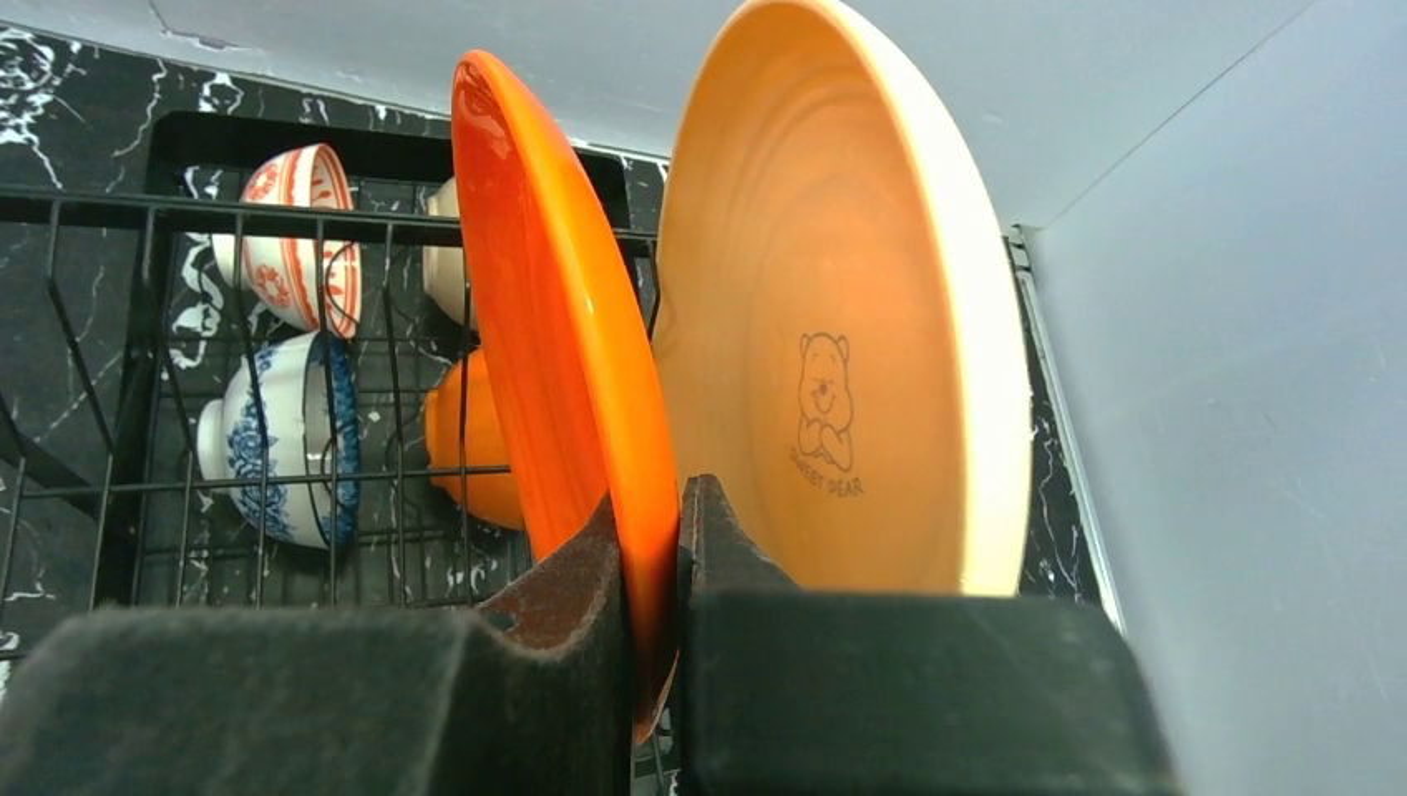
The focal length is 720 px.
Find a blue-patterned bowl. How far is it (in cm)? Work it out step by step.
Location: (291, 423)
Opposite edges: (278, 344), (278, 539)
Size in the image = 539 - 344 = 195 px
Actual size ≈ 9.6 cm
Depth = focal length × actual size / size in the image = 720 × 9.6 / 195 = 35.4 cm
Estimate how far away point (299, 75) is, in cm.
54.1
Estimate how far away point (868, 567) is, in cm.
17.1
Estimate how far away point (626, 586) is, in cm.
9.9
